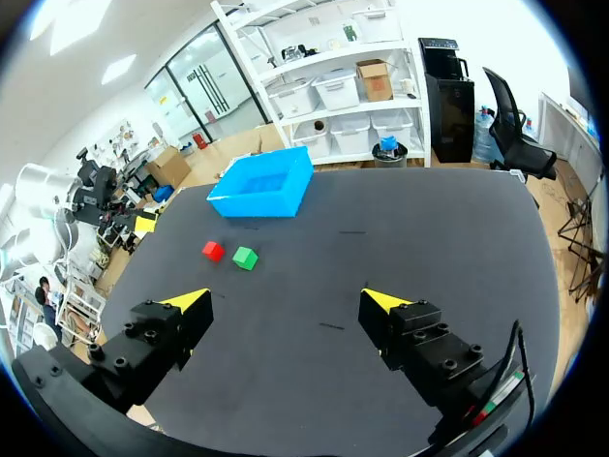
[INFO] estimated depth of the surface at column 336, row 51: 3 feet
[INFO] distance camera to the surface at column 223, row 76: 9 feet
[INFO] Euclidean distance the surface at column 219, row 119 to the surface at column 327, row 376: 14 feet
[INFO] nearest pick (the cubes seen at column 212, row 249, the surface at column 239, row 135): the cubes seen at column 212, row 249
